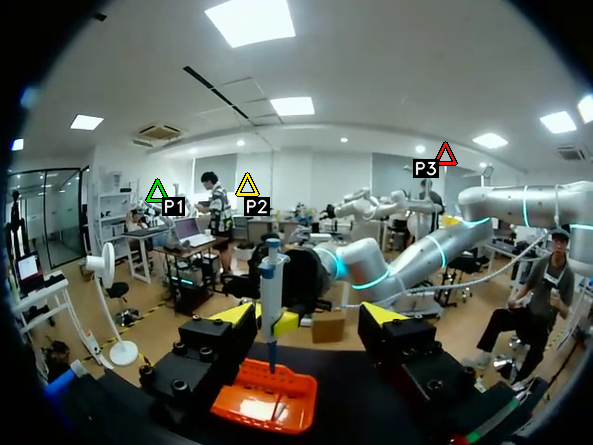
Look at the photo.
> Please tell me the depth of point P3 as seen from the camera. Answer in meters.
Approximately 3.58 meters
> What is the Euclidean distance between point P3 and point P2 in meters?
Approximately 5.23 meters
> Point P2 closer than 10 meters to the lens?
Yes
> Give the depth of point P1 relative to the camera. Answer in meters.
Approximately 4.09 meters
